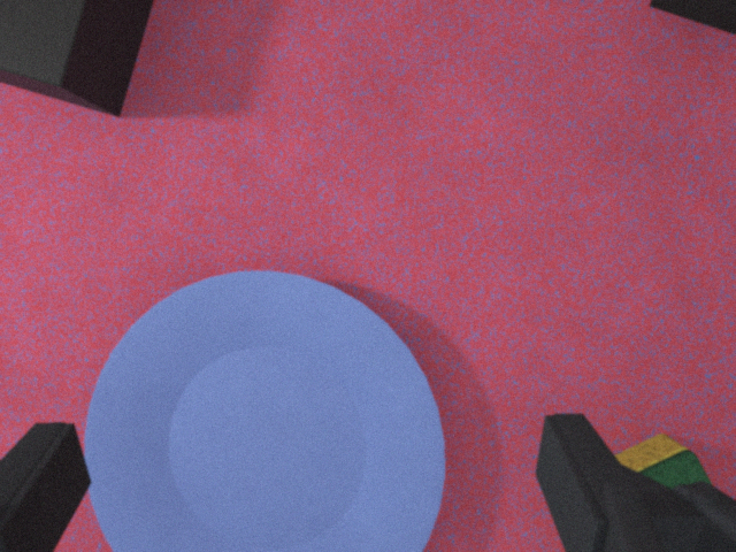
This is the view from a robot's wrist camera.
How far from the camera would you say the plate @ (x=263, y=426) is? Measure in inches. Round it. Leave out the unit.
13

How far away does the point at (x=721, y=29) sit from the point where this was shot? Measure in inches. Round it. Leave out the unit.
12

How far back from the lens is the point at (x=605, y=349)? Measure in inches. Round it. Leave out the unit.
12

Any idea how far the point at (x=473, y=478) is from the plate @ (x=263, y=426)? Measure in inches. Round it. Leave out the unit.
5

